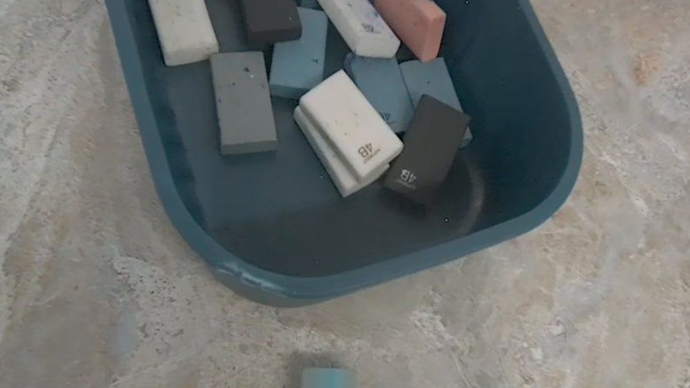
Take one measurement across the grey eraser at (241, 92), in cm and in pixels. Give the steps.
Real size ≈ 4.6 cm
Opposite edges: (237, 52), (249, 153)
Apparent size = √((249 - 237)² + (153 - 52)²) = 102 px
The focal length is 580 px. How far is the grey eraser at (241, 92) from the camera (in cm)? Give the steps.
Depth = focal length · real size / apparent size = 580 · 4.6 / 102 = 26.2 cm
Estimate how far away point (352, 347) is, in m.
0.244
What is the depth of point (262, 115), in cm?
25.8
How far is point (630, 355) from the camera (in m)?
0.272
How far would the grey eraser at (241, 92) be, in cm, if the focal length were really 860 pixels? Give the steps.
Depth = focal length · real size / apparent size = 860 · 4.6 / 102 = 38.8 cm
